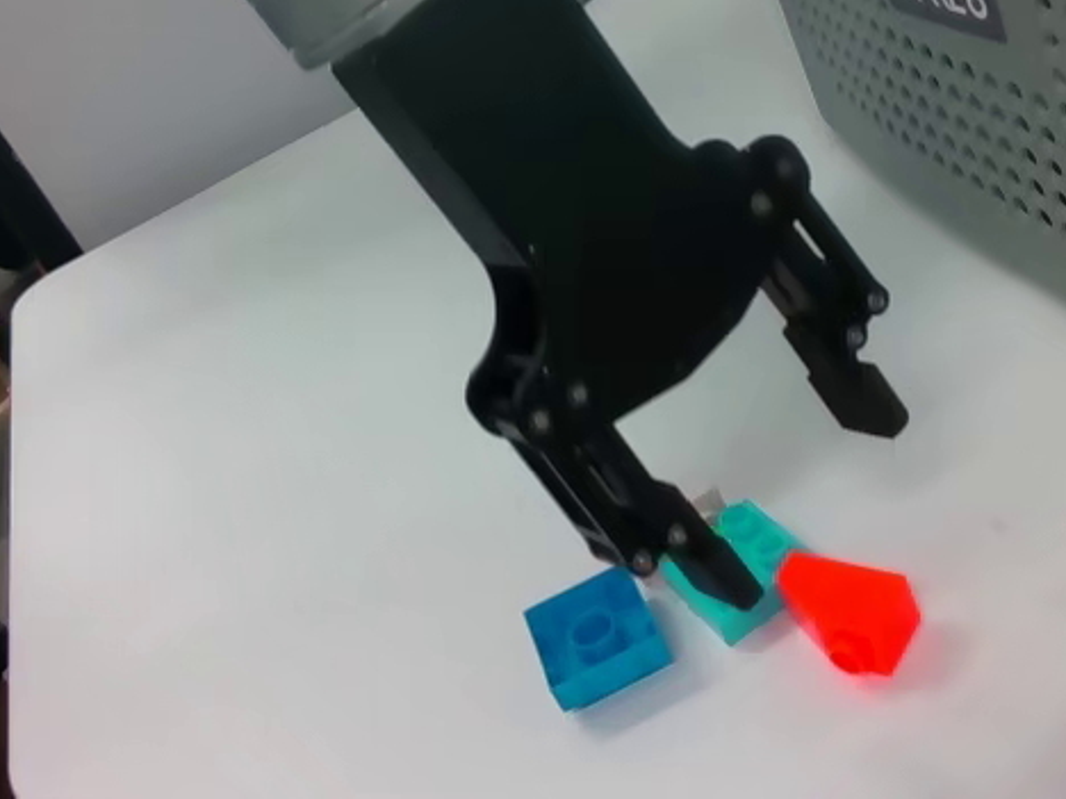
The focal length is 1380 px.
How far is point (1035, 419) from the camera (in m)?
0.376
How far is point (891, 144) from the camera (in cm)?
46.5
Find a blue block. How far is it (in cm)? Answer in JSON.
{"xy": [600, 640], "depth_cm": 35.8}
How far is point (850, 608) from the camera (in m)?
0.327
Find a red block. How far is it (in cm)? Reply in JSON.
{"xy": [857, 611], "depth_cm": 32.7}
